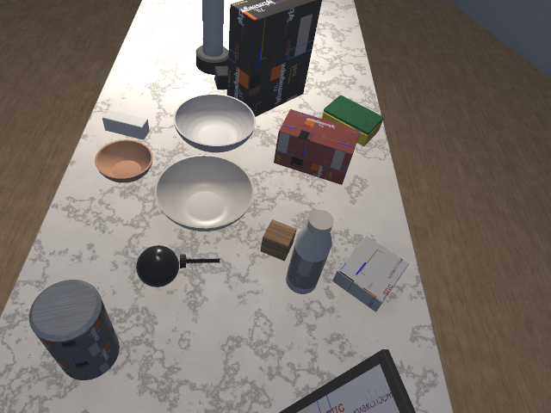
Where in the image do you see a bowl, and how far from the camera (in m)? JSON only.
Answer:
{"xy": [204, 192], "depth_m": 0.688}

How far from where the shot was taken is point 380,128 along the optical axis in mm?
854

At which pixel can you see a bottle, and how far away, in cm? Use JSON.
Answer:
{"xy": [310, 253], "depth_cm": 52.0}

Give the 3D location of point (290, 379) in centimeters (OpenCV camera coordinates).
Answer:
(1.8, 21.1, 52.0)

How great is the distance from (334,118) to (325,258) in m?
0.36

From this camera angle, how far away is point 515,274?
161.3 centimetres

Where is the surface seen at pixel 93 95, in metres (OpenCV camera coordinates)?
(-0.845, -0.514, 1.982)

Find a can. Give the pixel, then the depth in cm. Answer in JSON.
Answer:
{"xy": [75, 329], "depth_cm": 40.6}

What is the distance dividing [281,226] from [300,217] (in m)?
0.07

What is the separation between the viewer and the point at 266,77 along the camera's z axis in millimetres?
776

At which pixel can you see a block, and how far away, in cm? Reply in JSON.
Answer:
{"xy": [278, 240], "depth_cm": 60.3}

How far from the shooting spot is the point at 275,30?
712 millimetres

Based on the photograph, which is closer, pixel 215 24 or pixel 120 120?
pixel 120 120

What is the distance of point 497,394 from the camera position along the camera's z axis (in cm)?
131.3

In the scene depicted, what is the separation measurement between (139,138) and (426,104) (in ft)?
6.16

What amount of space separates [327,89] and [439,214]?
1056 mm

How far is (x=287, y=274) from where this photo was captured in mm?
591

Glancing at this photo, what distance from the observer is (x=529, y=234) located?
5.751 ft

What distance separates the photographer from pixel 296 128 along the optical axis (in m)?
0.71

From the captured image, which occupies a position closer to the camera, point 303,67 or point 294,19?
point 294,19
